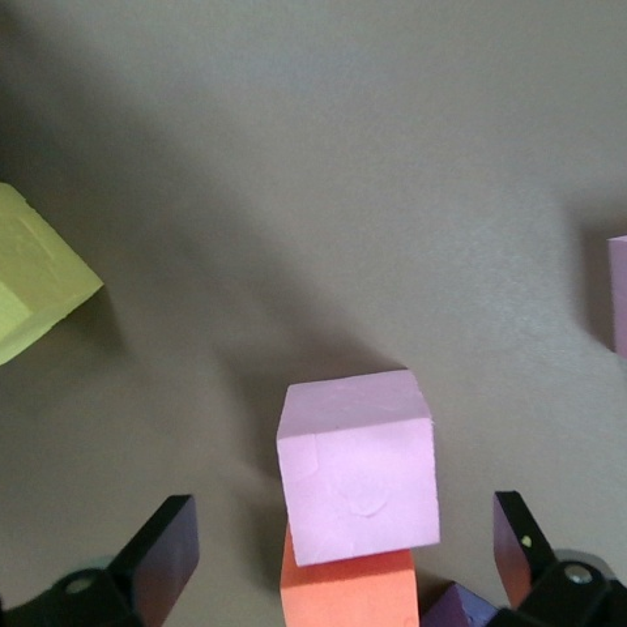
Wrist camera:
With scissors working up from the picture's bottom, which of the pink block at (357,434) or the yellow block at (24,280) do they reach first? Answer in JSON. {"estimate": "the pink block"}
Sweeping your gaze from the left side of the picture, which of the purple block at (459,608) or the pink block at (357,434) would you notice earlier? Answer in JSON. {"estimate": "the pink block"}
The arm nudges the purple block at (459,608) directly toward the yellow block at (24,280). In which image direction does the purple block at (459,608) move, left or right? Answer in JSON. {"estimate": "left"}
If the robot visits the pink block at (357,434) first and then the yellow block at (24,280), which way does it travel between them, right or left? Answer in JSON. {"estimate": "left"}
Rotating the picture 90 degrees counterclockwise, which would sit farther right, the pink block at (357,434) or the purple block at (459,608)? Answer in JSON. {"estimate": "the purple block"}
